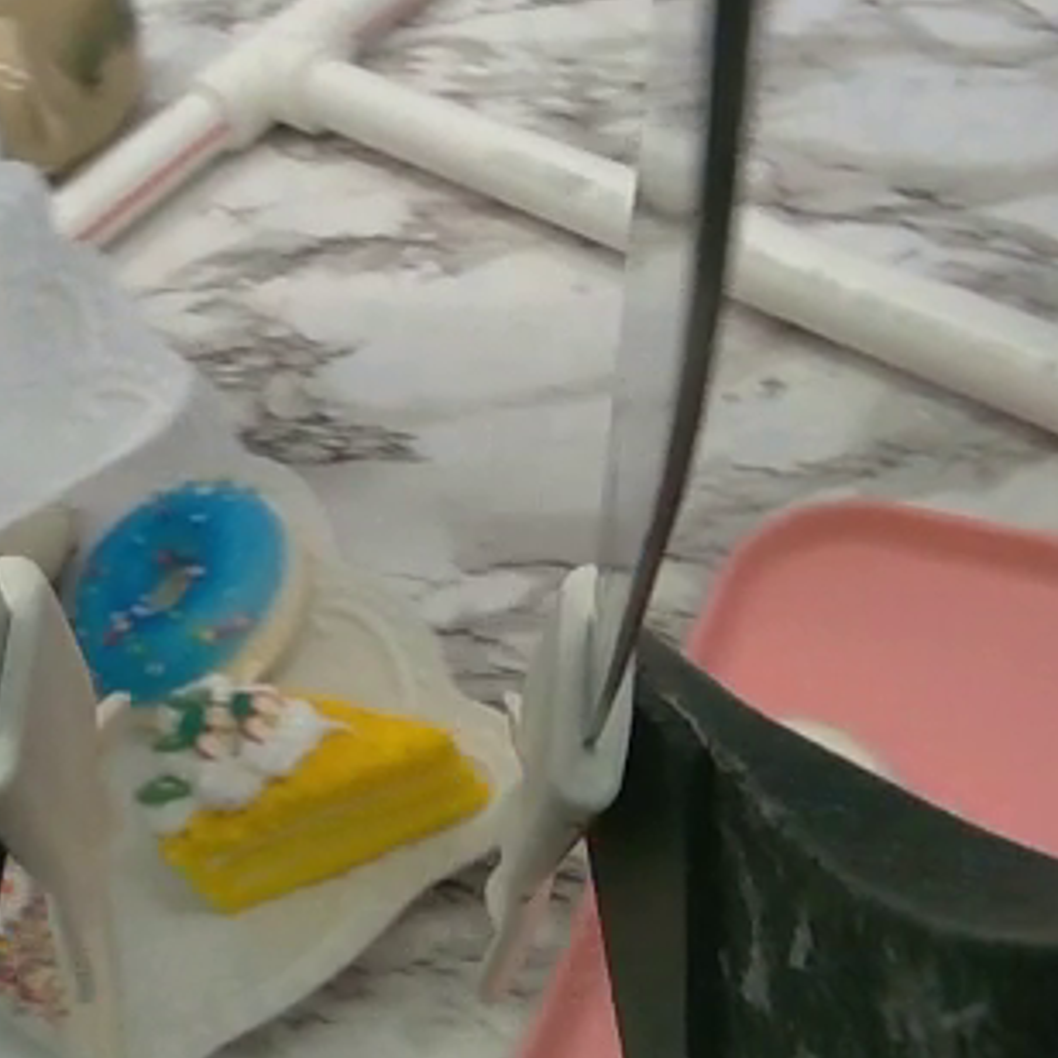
Prompt: Would the robot find the small toy pastry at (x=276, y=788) narrow enough for its fingers, which open to 10cm? Return a boolean.
Response: true

Prompt: Identify the direction, left or right, in which the small toy pastry must move to be horizontally centred in the picture.
Response: right

